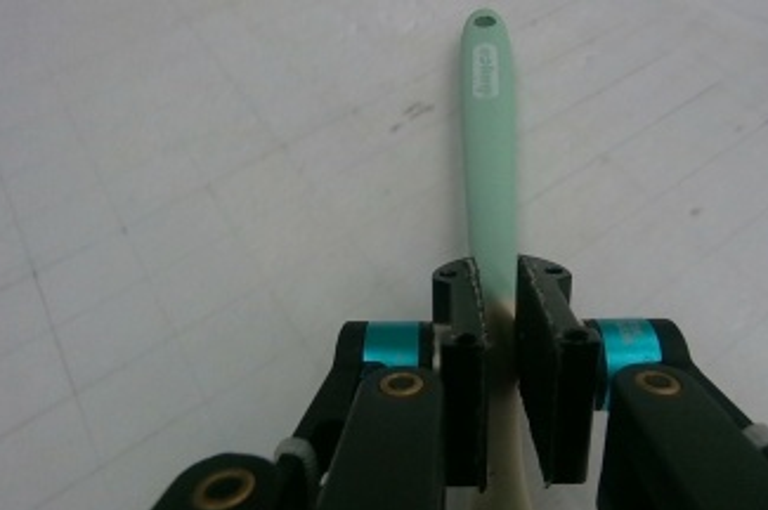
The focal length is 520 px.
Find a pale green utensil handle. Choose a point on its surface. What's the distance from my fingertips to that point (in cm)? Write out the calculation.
Where the fingertips would meet: at (484, 312), depth ≈ 11.2 cm
Pale green utensil handle: at (487, 62), depth ≈ 15.3 cm
Ahead = object depth − fingertip depth = 15.3 − 11.2 = 4.1 cm
Right of the fingertips ≈ 0.4 cm
Down from the fingertips ≈ -7.2 cm
Straight-line distance = √(ahead² + right² + down²) = √(4.1² + 0.4² + (-7.2)²) = 8.3 cm
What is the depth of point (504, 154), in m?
0.139
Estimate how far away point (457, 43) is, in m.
0.171
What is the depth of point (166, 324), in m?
0.123
